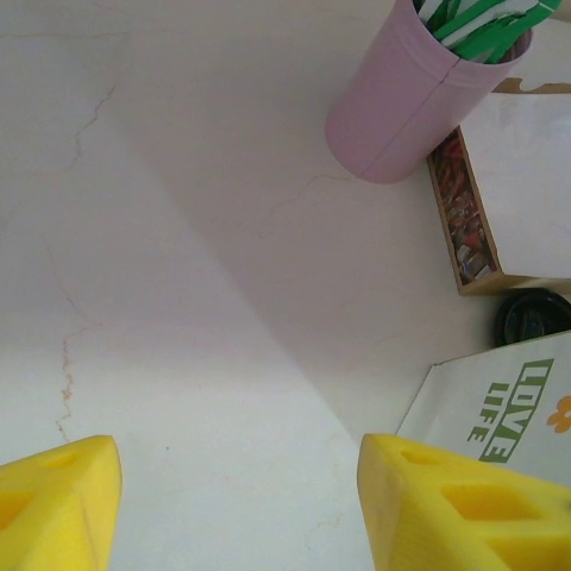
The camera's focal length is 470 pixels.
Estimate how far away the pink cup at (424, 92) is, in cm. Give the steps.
Actual size ≈ 9.5 cm
Edge pixels: (365, 58), (464, 116)
Size in pixels = √((464 - 365)² + (116 - 58)²) = 115 px
Depth = focal length × actual size / size in pixels = 470 × 9.5 / 115 = 38.8 cm
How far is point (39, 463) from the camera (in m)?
0.08
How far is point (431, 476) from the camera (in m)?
0.07
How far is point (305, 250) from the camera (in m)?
0.42
